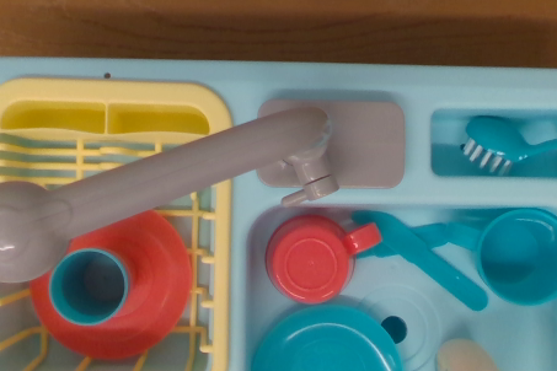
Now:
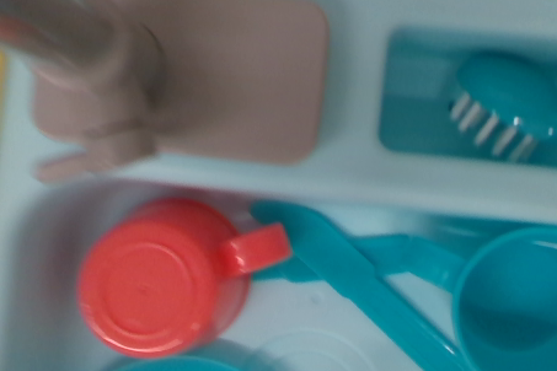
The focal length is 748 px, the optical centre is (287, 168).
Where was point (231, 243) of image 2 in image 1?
[350, 236]
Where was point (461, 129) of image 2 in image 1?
[471, 160]
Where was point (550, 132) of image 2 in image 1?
[520, 158]
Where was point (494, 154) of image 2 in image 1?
[491, 172]
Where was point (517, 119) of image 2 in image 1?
[500, 152]
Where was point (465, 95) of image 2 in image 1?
[471, 140]
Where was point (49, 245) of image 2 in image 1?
[251, 245]
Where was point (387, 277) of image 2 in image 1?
[434, 248]
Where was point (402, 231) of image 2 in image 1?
[440, 221]
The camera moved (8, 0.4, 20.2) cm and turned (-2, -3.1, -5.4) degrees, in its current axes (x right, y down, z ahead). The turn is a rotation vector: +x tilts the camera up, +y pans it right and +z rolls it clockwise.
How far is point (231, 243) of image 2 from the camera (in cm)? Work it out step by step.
Same point in image 1: (350, 236)
Lens distortion: small
Without the rotation = (350, 236) rotated by (2, 3.1, 5.4) degrees = (385, 218)
Shift in x = 385 − 231 = 154 px
Pixels from centre = 385 − 287 = 98 px
Depth = (focal length × move right − pixels from centre × move ahead) ÷ shift = (748 × 8 − 98 × 20.2) ÷ 154 = (5984 − 1979.6) ÷ 154 = 4004.4 ÷ 154 = 26.0 cm
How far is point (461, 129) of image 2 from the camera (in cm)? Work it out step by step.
Same point in image 1: (471, 160)
Lens distortion: small
Without the rotation = (471, 160) rotated by (2, 3.1, 5.4) degrees = (516, 153)
Shift in x = 516 − 461 = 55 px
Pixels from centre = 516 − 287 = 229 px
Depth = (focal length × move right − pixels from centre × move ahead) ÷ shift = (748 × 8 − 229 × 20.2) ÷ 55 = (5984 − 4625.8) ÷ 55 = 1358.2 ÷ 55 = 24.7 cm
